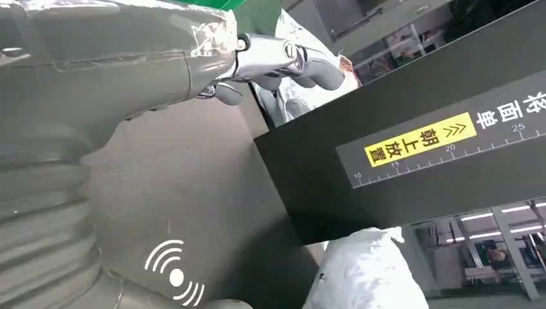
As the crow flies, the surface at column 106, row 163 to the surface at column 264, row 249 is 192 mm.
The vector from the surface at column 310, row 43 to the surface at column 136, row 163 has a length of 453 mm.
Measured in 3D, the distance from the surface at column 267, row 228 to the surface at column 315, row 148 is 113 mm.
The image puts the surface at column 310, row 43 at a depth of 563 mm.
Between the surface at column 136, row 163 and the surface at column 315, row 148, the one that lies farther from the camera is the surface at column 315, row 148.
